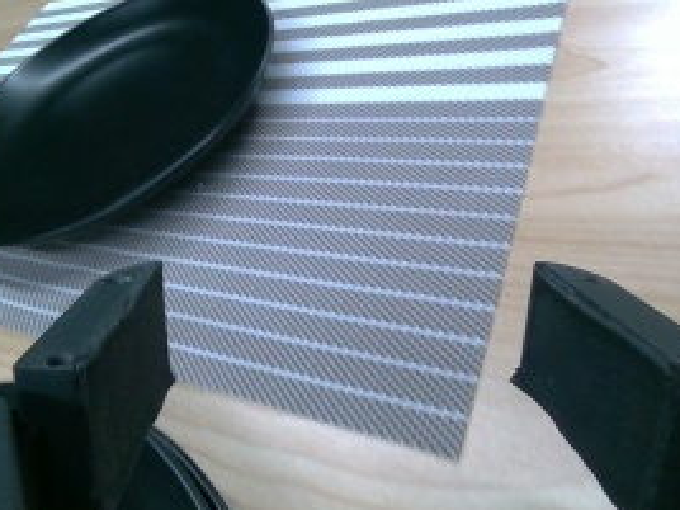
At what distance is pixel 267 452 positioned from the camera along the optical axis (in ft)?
0.581

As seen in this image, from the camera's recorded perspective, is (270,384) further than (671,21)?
No

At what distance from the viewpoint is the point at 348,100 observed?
27.3cm

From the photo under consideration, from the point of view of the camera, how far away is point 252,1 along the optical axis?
0.305 metres

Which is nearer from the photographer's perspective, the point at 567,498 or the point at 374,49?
the point at 567,498

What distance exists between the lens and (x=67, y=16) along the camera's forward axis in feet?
1.505

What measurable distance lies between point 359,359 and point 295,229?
68 mm

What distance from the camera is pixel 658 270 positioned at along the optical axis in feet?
0.581

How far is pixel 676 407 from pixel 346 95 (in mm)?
232

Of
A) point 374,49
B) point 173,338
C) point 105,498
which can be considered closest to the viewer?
point 105,498

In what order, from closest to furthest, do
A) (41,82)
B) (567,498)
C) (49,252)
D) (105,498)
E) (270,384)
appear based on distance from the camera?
(105,498) < (567,498) < (270,384) < (49,252) < (41,82)

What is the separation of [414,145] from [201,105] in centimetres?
12.3

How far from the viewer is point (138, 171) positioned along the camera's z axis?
27.7cm

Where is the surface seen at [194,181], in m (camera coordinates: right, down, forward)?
(-0.073, -0.037, 0.271)

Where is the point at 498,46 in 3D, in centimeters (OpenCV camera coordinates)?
(7.3, -9.7, 26.3)

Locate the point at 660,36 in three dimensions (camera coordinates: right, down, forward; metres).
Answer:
(0.131, -0.089, 0.236)

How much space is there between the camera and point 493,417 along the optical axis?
0.539 ft

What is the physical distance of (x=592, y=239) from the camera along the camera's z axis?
0.623 feet

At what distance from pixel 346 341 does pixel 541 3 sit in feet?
0.636

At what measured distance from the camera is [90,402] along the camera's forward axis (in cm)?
6.6

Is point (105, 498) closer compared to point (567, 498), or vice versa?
point (105, 498)

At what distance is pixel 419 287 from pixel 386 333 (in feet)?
0.068

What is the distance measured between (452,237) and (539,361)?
0.112m
